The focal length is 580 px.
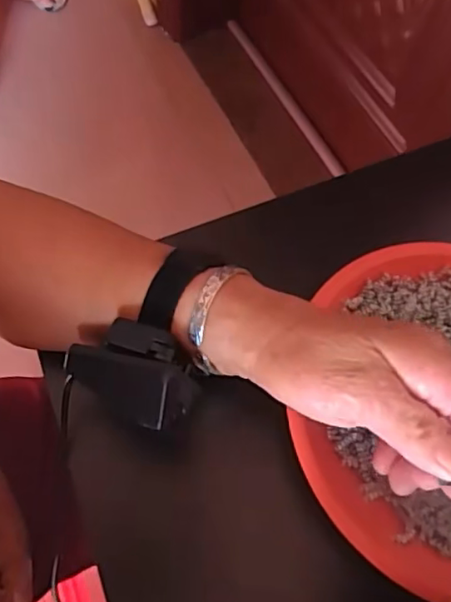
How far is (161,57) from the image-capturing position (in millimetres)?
1434

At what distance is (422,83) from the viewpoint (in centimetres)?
99.3

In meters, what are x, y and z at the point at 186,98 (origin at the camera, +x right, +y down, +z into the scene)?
(-0.101, -0.523, 1.418)

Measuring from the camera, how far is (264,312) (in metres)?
0.28

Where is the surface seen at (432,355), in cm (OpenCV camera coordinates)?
(8.7, 2.0, 25.8)

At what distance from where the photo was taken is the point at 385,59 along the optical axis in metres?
1.03

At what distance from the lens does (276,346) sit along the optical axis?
265mm

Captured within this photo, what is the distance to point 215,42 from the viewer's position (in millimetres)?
1466

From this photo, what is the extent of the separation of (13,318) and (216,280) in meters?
0.12

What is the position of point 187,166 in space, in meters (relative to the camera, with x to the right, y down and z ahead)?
(-0.099, -0.347, 1.435)

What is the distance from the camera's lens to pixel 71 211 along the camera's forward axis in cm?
33.9

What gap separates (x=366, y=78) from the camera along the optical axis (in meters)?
1.09

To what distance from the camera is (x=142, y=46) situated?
143.9 cm
